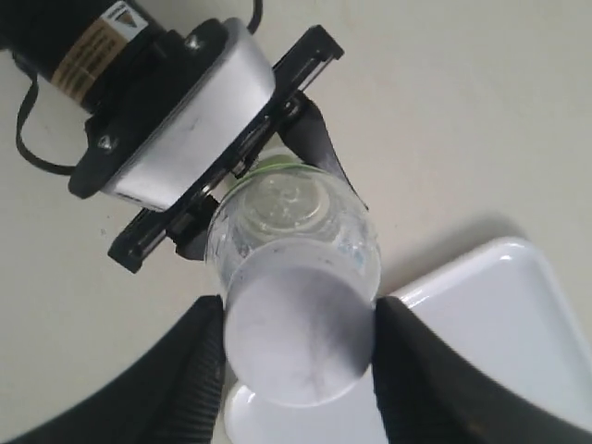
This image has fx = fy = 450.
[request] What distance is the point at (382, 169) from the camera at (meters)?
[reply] 0.349
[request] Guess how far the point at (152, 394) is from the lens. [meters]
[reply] 0.073
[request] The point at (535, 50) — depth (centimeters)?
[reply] 36.1
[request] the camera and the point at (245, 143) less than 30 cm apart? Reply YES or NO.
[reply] YES
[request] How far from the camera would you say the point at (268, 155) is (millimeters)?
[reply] 239
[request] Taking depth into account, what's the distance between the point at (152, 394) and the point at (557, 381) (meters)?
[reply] 0.371
